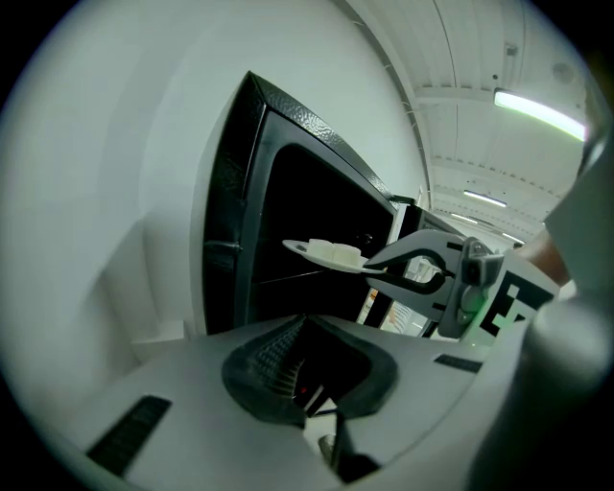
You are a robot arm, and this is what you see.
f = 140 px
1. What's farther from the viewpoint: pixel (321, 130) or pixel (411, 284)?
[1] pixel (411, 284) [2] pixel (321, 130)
1
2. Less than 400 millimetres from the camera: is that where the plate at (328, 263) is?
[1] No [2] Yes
2
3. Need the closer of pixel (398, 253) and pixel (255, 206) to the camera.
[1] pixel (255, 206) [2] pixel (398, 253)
1
